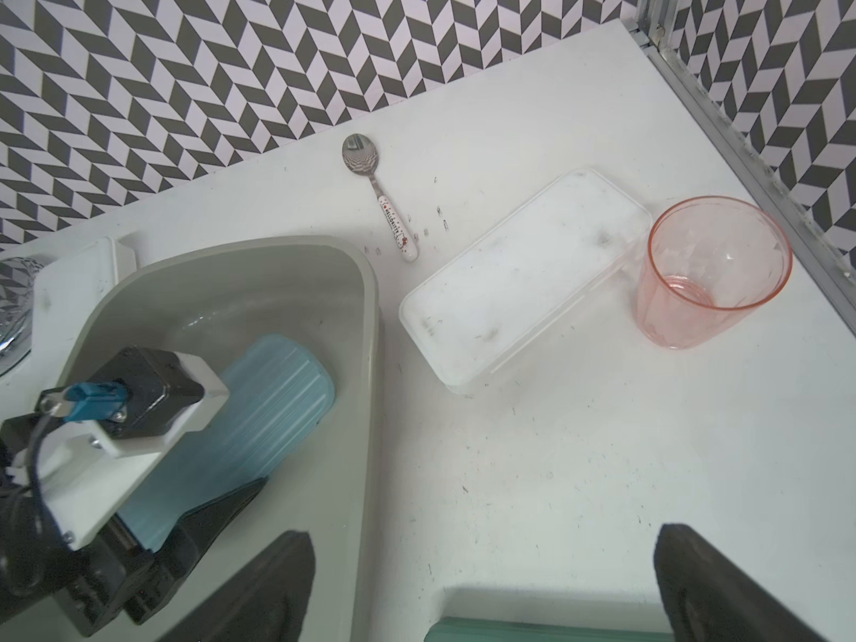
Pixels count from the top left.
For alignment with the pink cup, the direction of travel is right.
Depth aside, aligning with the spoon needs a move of 8 cm to the left and 4 cm up.
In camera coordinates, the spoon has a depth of 37 cm.
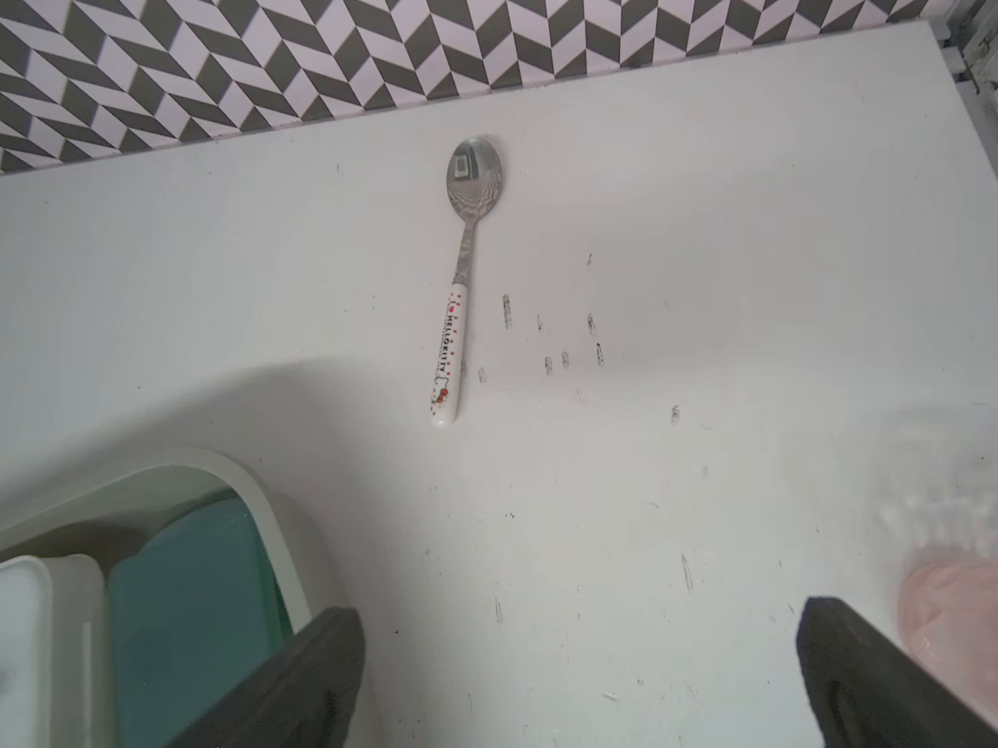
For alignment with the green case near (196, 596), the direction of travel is left.
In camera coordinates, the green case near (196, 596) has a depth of 20 cm.
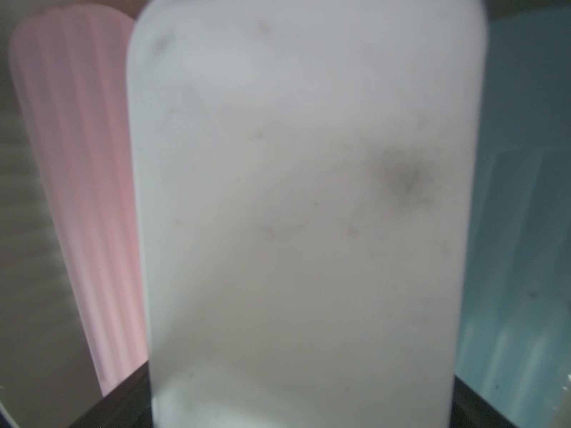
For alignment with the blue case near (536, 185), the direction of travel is right.
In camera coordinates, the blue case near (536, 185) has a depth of 8 cm.
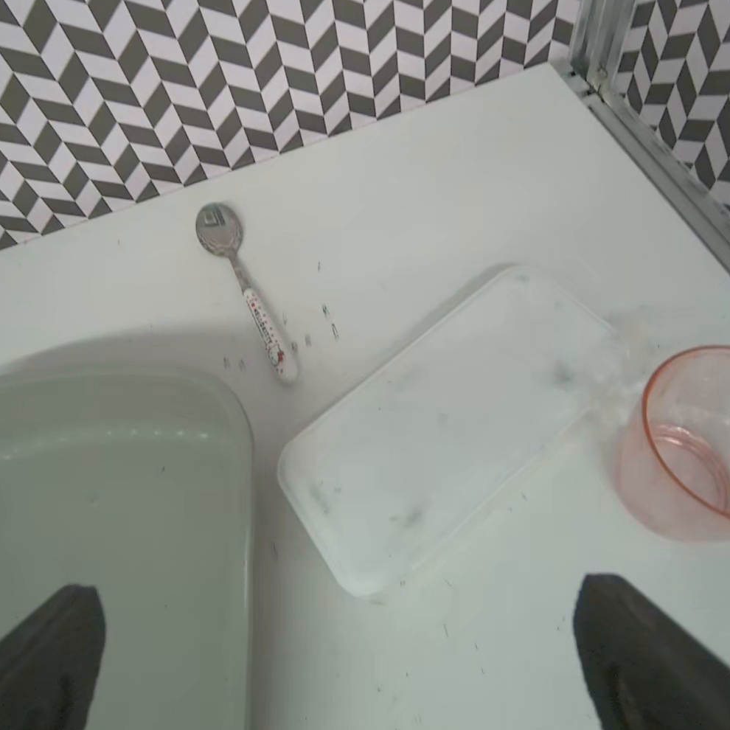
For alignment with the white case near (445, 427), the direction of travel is right.
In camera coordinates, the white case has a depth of 29 cm.
